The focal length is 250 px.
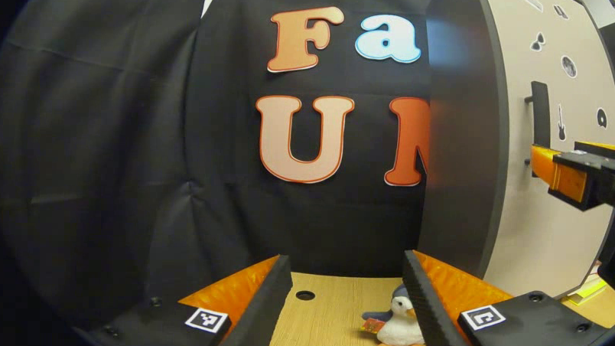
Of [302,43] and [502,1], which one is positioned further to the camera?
[302,43]

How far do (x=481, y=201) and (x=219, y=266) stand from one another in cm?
87.4

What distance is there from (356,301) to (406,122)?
63.7 cm

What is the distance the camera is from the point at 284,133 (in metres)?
0.779

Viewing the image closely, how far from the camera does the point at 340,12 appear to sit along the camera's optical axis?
2.366 feet

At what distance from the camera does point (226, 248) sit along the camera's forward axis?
2.809 ft

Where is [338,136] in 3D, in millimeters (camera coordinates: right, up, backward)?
(94, 126, -748)

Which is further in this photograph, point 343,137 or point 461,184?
point 343,137

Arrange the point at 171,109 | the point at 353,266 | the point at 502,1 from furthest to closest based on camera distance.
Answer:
the point at 353,266, the point at 171,109, the point at 502,1

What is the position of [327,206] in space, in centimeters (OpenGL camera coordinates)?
(6.2, -12.1, -78.3)

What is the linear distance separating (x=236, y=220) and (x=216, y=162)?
244 mm

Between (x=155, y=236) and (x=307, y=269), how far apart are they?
0.527m

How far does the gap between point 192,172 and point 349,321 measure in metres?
0.702

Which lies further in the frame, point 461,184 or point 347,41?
point 347,41

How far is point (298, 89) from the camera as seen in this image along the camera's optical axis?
766 millimetres

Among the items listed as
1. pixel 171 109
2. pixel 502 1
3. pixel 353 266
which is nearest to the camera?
pixel 502 1

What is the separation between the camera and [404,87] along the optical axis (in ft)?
2.293

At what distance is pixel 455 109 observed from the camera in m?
0.410

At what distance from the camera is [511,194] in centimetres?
25.5

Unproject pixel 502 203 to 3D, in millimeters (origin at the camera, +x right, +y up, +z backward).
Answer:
(264, -57, -262)

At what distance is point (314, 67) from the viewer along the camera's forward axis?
750 mm

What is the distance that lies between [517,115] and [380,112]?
0.499 m

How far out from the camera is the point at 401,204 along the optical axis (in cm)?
73.3
